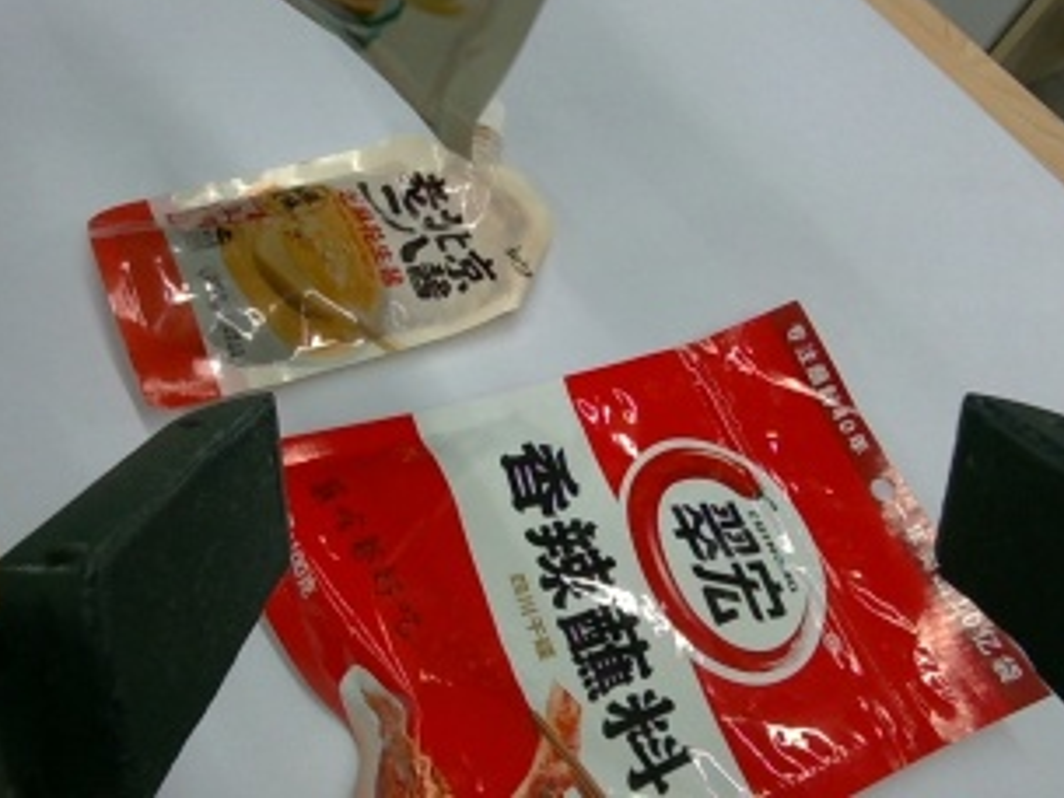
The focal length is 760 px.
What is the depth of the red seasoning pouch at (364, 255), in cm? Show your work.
Real size ≈ 15.7 cm
Edge pixels: (116, 315), (545, 212)
Size in the image = √((545 − 116)² + (315 − 212)²) = 441 px
Depth = focal length × real size ÷ size in the image = 760 × 15.7 ÷ 441 = 27.1 cm
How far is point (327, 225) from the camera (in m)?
0.27
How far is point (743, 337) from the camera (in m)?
0.29
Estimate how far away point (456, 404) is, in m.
0.26
